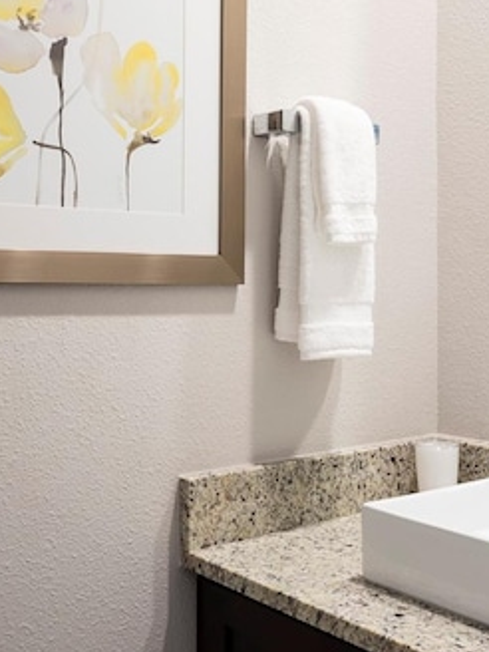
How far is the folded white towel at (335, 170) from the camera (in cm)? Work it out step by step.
Opposite edges: (330, 97), (362, 244)
Physical size ≈ 24.6 cm
Apparent size = √((362 − 330)² + (244 − 97)²) = 150 px
Focal length ≈ 900 px
Depth = focal length × physical size ÷ apparent size = 900 × 24.6 ÷ 150 = 147.6 cm
